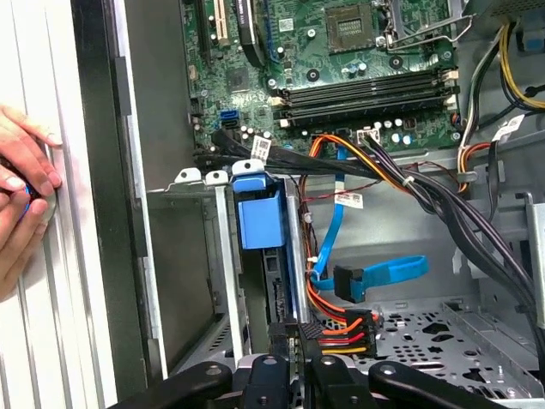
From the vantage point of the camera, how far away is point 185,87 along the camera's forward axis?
0.32m

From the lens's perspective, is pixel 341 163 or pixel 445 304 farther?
pixel 445 304

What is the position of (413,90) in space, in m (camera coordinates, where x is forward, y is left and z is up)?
(0.301, -0.124, 0.101)

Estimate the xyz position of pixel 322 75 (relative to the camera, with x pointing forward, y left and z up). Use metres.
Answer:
(0.318, -0.046, 0.120)

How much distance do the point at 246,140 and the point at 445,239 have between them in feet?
0.69

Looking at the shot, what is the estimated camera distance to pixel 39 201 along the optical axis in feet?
1.16

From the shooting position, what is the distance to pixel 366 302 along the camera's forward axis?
334 millimetres

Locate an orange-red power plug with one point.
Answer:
(342, 328)

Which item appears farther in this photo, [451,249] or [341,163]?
[451,249]

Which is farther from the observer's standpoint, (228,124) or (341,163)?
(228,124)

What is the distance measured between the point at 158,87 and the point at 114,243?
0.437 ft

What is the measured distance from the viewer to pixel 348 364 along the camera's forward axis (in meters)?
0.12

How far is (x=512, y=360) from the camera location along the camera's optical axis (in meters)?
0.20

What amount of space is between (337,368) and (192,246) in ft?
0.70

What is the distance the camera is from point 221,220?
18.9cm

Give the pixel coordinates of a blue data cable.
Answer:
(375,273)

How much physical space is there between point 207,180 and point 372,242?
20.2cm

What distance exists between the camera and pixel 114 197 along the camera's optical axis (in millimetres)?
177

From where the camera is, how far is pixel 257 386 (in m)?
0.09
